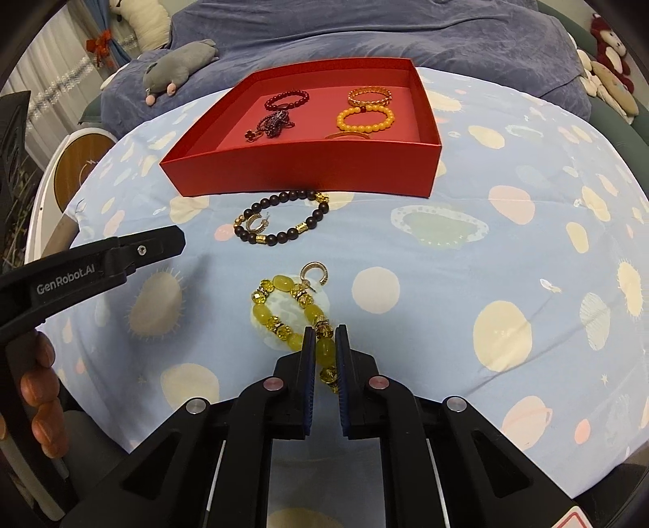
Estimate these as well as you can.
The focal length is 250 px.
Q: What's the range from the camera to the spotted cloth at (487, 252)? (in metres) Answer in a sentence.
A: Seen from the camera, the spotted cloth at (487, 252) lies at a depth of 0.149 m.
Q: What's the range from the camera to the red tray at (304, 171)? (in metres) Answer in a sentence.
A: Seen from the camera, the red tray at (304, 171) lies at a depth of 0.177 m.
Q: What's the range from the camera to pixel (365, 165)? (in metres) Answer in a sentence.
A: Seen from the camera, pixel (365, 165) lies at a depth of 0.163 m.
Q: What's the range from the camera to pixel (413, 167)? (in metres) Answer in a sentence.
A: Seen from the camera, pixel (413, 167) lies at a depth of 0.154 m.
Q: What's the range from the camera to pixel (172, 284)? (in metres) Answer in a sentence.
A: Seen from the camera, pixel (172, 284) lies at a depth of 0.180 m.
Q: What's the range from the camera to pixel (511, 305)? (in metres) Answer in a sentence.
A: Seen from the camera, pixel (511, 305) lies at a depth of 0.130 m.
